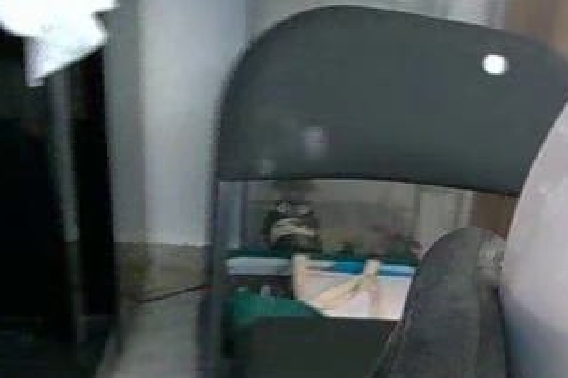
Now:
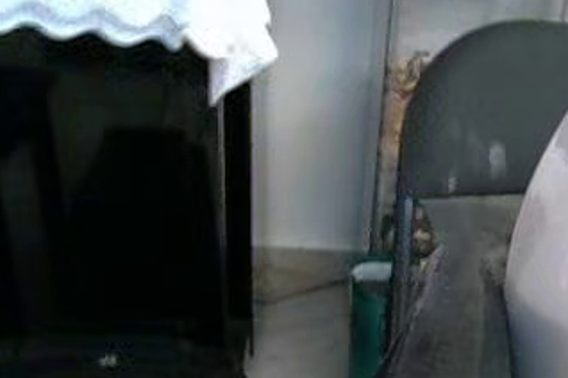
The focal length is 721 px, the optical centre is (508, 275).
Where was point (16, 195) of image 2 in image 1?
out of view
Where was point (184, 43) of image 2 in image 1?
out of view
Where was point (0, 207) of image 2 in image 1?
out of view
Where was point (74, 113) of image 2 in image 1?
out of view
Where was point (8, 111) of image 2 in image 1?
out of view
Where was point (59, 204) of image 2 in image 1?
out of view
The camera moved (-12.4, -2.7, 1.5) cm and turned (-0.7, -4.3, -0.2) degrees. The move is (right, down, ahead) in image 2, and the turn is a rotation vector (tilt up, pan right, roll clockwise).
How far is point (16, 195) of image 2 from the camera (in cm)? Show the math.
Same point in image 1: out of view, so can't triangulate
Depth ≈ 88.8 cm
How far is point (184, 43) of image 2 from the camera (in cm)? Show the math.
Same point in image 1: out of view, so can't triangulate
Depth ≈ 74.6 cm
